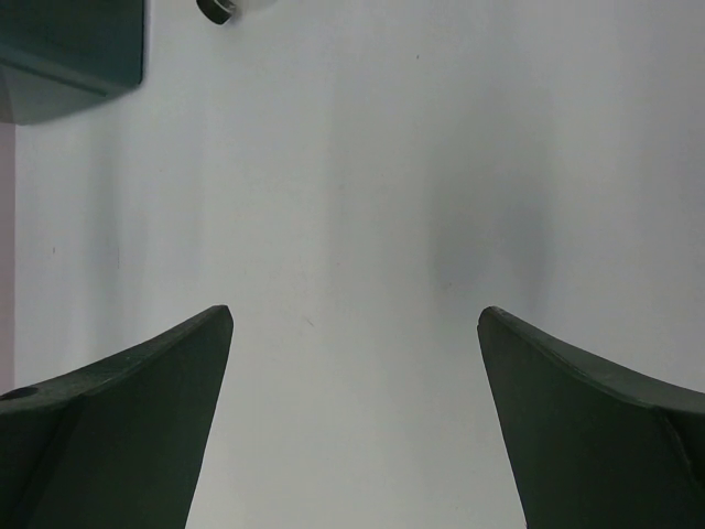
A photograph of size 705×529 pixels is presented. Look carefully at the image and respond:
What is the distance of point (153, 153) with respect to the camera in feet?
1.489

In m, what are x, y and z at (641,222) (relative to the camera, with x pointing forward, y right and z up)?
(0.238, 0.159, 0.025)

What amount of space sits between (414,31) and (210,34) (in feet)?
0.716

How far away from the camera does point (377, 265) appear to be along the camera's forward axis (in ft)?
1.048

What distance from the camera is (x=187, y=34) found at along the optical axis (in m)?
0.429

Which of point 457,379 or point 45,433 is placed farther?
point 457,379

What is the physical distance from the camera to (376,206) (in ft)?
1.052

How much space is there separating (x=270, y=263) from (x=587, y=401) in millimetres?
316

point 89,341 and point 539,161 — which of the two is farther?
point 89,341

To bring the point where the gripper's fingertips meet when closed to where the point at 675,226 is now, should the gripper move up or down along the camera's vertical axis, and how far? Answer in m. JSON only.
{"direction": "up", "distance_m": 0.039}

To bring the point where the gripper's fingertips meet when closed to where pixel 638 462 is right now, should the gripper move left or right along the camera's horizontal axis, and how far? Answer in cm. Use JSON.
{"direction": "right", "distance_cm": 4.4}

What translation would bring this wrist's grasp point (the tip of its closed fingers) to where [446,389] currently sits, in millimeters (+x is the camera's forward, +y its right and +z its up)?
(143, 62, -66)

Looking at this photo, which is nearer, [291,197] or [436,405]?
[436,405]

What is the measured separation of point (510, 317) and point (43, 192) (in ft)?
2.132

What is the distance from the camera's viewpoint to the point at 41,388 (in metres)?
0.081

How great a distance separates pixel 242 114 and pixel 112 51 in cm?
16.8

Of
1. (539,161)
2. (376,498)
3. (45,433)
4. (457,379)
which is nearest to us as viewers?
(45,433)

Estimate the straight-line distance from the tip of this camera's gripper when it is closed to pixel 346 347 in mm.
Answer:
188

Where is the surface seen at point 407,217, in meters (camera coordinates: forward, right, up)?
(0.308, 0.035, 0.035)

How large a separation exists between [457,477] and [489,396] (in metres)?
0.061

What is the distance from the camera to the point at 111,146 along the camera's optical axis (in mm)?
492

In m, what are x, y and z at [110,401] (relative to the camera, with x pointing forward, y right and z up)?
(0.080, -0.046, -0.025)

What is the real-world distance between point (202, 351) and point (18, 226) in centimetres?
65.1

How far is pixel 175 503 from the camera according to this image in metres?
0.107

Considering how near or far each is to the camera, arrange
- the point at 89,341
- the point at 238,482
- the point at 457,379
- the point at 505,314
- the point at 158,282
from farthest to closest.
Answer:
the point at 89,341 → the point at 158,282 → the point at 238,482 → the point at 457,379 → the point at 505,314

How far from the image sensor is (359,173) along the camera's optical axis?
1.077ft

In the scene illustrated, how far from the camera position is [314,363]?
34.7 cm
